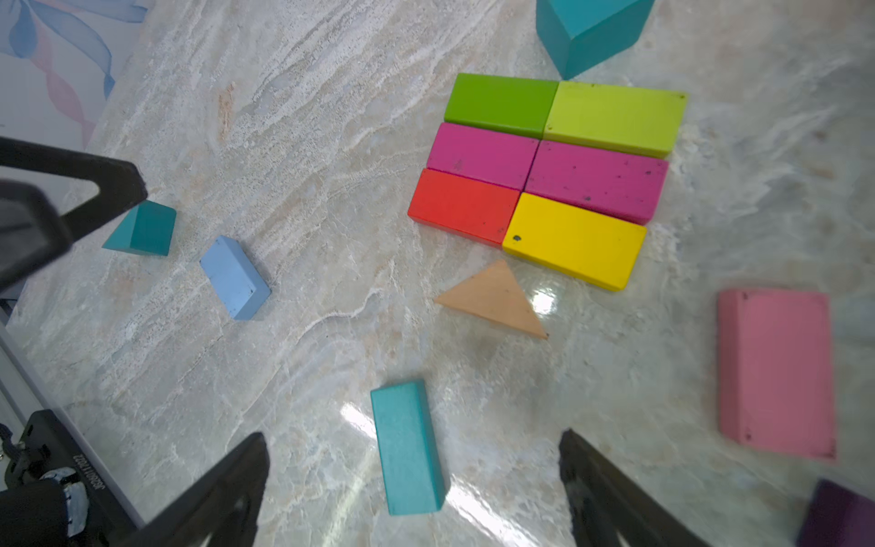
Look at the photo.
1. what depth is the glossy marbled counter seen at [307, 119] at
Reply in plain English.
The depth is 24.8 cm.
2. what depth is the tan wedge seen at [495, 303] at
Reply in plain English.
The depth is 15.0 cm.
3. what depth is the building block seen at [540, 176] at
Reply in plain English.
The depth is 16.7 cm.
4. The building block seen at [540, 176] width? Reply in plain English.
Around 3.1 cm across.
